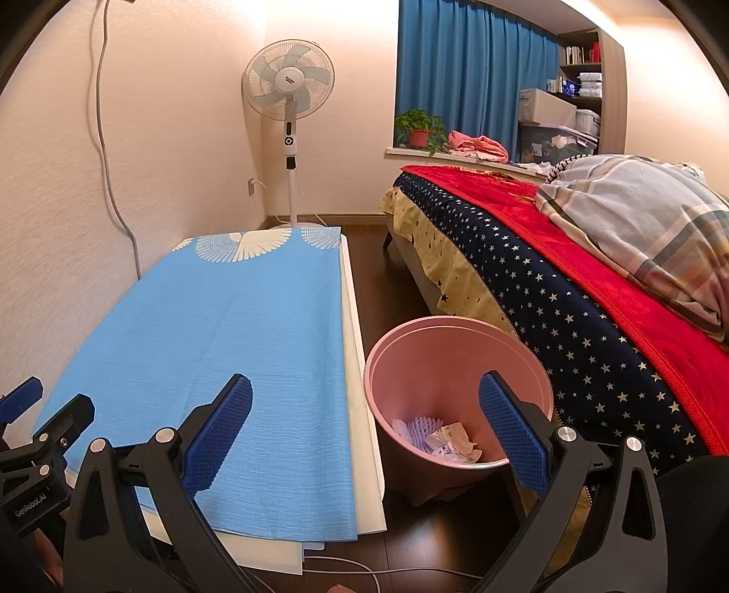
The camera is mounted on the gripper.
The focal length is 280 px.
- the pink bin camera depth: 18 in
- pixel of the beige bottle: Not in view
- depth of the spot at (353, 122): 54 in
